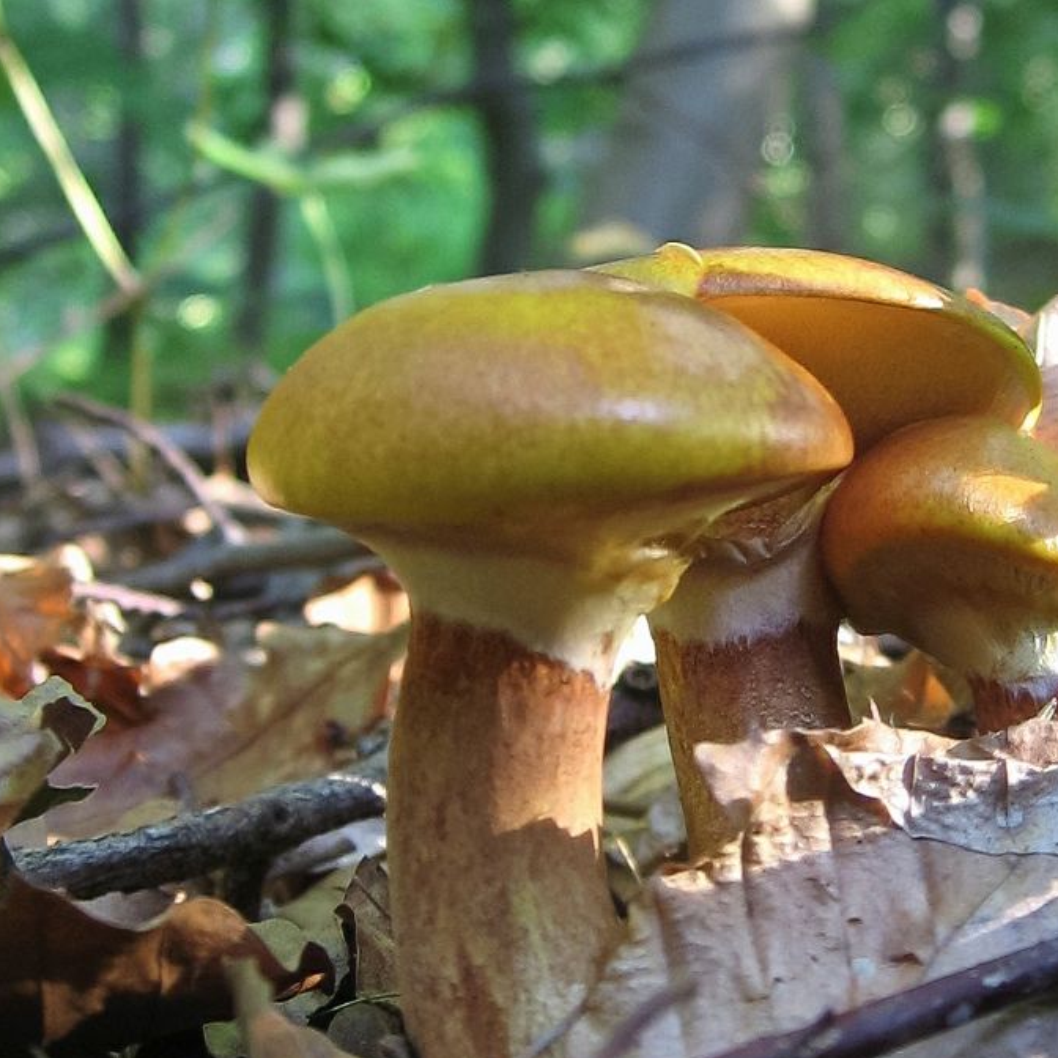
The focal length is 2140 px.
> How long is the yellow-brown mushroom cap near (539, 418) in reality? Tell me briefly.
It measures roughly 2.3 inches.
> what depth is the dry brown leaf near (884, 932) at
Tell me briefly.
Maybe 9.4 inches.
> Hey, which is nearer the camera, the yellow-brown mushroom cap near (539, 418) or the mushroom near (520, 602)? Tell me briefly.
That would be the yellow-brown mushroom cap.
